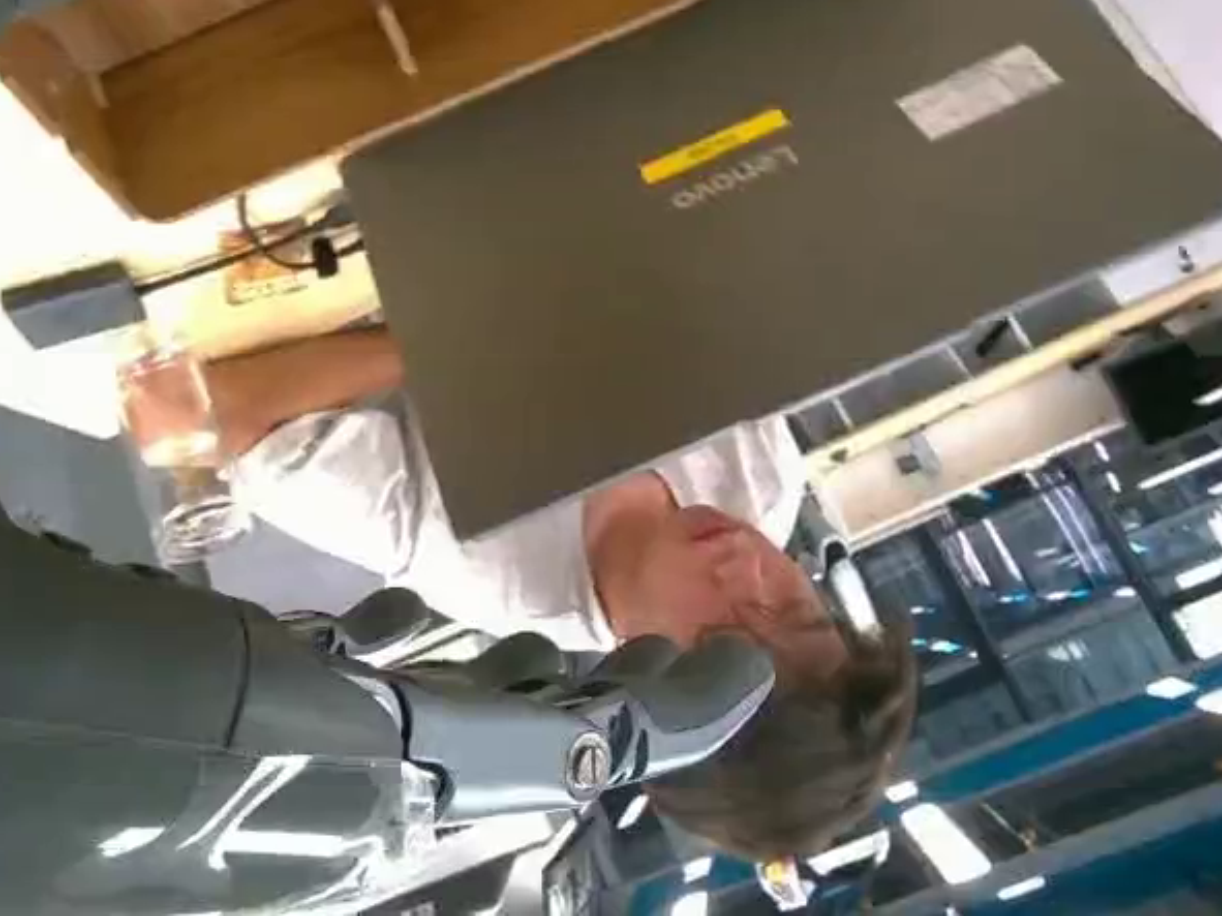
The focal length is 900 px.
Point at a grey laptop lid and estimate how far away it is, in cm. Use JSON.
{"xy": [807, 214], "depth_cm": 40.1}
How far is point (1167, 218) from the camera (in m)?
0.35
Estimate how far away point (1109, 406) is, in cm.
267.5
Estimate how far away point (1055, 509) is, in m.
4.72
